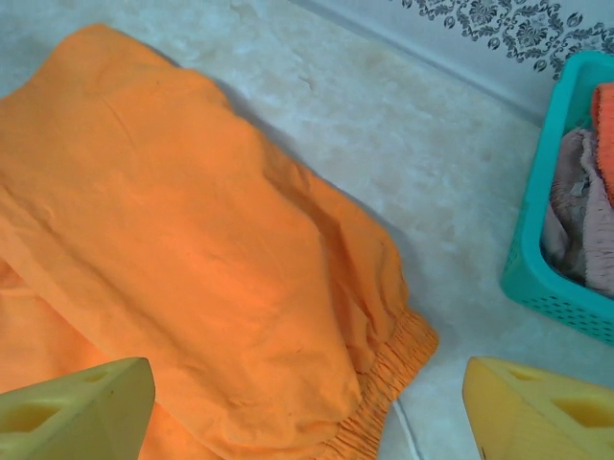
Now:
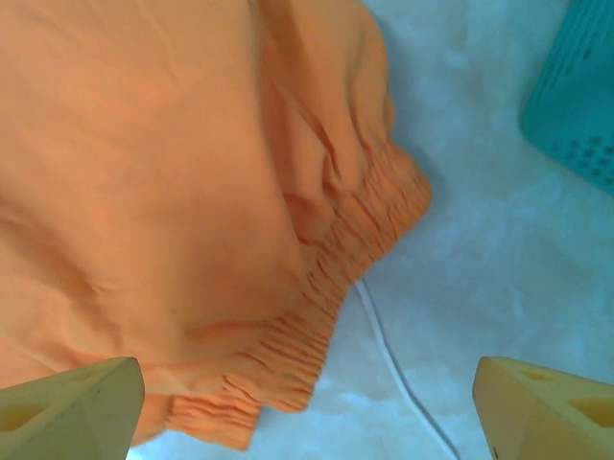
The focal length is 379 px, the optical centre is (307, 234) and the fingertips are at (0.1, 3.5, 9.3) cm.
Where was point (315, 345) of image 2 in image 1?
[370, 442]
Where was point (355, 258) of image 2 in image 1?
[391, 383]
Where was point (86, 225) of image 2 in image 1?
[237, 368]
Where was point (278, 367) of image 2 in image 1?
[347, 455]
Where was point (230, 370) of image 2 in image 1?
[318, 454]
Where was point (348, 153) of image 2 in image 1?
[381, 319]
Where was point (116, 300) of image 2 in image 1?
[252, 410]
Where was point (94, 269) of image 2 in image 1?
[240, 392]
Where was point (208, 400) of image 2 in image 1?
out of view
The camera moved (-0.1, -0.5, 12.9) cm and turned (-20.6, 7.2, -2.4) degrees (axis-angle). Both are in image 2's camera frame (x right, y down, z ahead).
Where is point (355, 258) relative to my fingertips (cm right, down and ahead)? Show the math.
In image 1: (391, 383)
Lens distortion: small
Corrected for the turn = (391, 383) rotated by (20.6, -7.2, 2.4) degrees = (335, 240)
Parallax in x = 335 - 355 = -20 px
Pixels from centre = 335 - 307 = 28 px
Depth = (focal length · move right - pixels from centre · move ahead) / parallax = (379 · (-0.1) - 28 · 12.9) / (-20) = (-37.9 - 361.2) / (-20) = -399.1 / (-20) = 20.0 cm
Right of the camera = (x - centre x) · depth / focal length = (355 - 307) · 20.0 / 379 = 2.5 cm
Down from the camera = (y - centre y) · depth / focal length = (258 - 234) · 20.0 / 379 = 1.3 cm
From the fingertips = (right, down, depth) - fingertips = (2.5, 1.3, 20.0) - (0.1, 3.5, 9.3) = (2.4, -2.2, 10.7) cm
Between the fingers? no
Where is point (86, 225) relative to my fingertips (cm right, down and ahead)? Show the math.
In image 1: (237, 368)
Lens distortion: small
Corrected for the turn = (237, 368) rotated by (20.6, -7.2, 2.4) degrees = (189, 224)
Parallax in x = 189 - 86 = 103 px
Pixels from centre = 189 - 307 = -118 px
Depth = (focal length · move right - pixels from centre · move ahead) / parallax = (379 · (-0.1) - (-118) · 12.9) / 103 = (-37.9 - (-1522.2)) / 103 = 1484.3 / 103 = 14.4 cm
Right of the camera = (x - centre x) · depth / focal length = (86 - 307) · 14.4 / 379 = -8.4 cm
Down from the camera = (y - centre y) · depth / focal length = (225 - 234) · 14.4 / 379 = -0.3 cm
From the fingertips = (right, down, depth) - fingertips = (-8.4, -0.3, 14.4) - (0.1, 3.5, 9.3) = (-8.5, -3.8, 5.1) cm
Between the fingers? no
